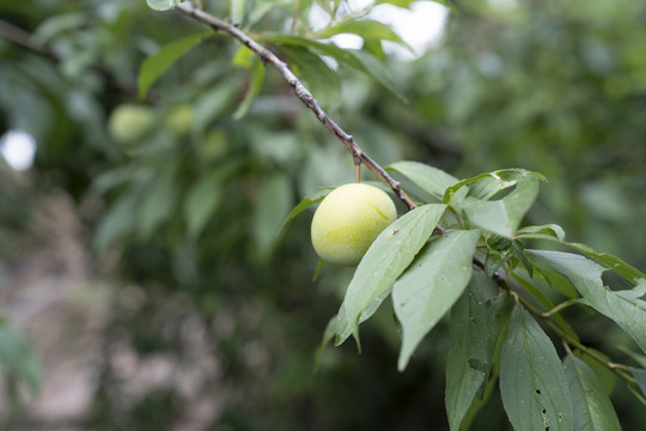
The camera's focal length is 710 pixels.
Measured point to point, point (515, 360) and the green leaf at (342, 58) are 0.18 m apart.
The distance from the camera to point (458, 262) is 0.25 m.
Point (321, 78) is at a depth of 0.37 m.
